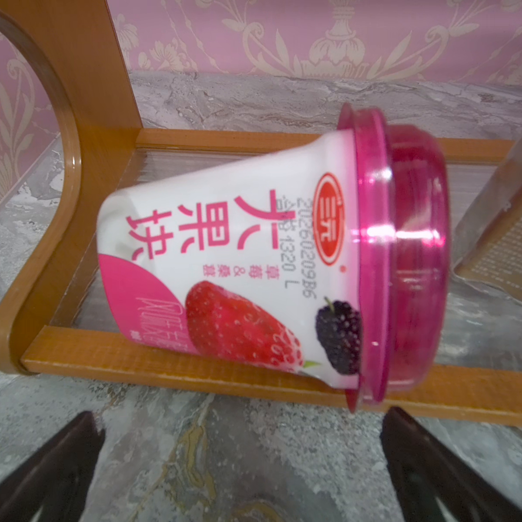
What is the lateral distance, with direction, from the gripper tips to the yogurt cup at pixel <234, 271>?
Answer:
left: 0.1 inches
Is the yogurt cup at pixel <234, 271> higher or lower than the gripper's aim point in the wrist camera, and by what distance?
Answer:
up: 1.7 inches
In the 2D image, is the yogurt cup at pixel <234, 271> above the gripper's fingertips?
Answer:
yes
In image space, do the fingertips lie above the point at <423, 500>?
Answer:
yes
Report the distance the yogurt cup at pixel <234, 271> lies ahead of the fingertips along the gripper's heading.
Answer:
about 0.8 inches
